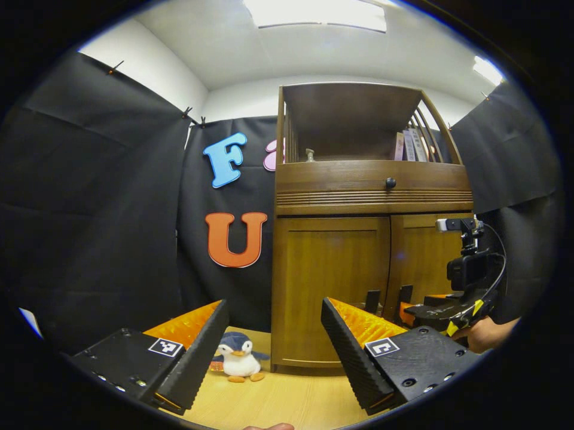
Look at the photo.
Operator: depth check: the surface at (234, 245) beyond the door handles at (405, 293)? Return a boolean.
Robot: True
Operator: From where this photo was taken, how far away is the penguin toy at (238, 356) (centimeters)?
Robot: 34.8 centimeters
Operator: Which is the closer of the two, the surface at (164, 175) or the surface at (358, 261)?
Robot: The surface at (358, 261)
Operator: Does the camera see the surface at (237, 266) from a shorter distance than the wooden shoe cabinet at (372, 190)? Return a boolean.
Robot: False
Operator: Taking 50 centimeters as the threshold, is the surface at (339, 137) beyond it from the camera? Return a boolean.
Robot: True
